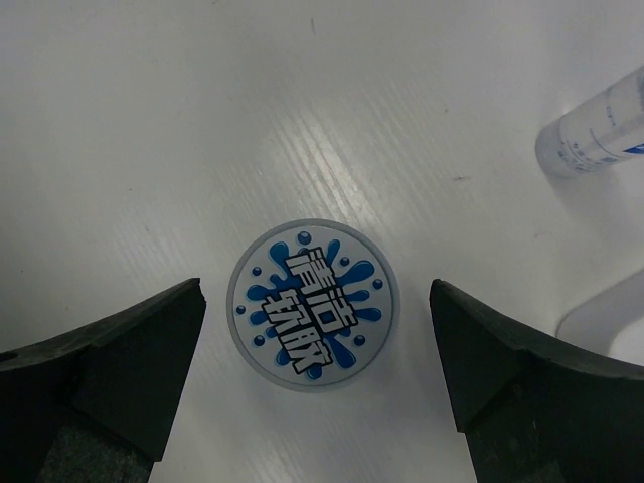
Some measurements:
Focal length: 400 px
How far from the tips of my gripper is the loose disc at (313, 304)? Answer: ~0.006 metres
